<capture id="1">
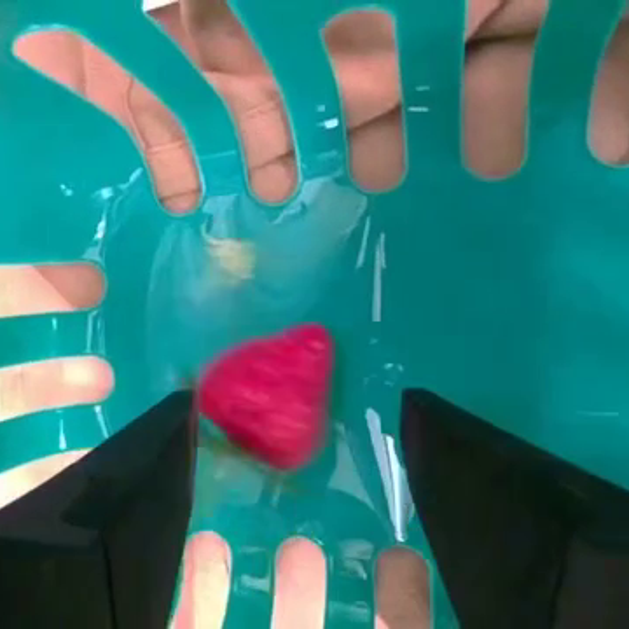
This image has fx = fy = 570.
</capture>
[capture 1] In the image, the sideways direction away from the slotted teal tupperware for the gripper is left.
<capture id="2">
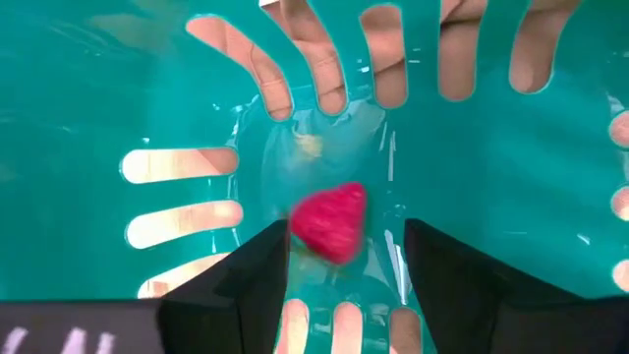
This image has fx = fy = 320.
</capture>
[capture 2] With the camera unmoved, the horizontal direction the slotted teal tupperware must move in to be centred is left.
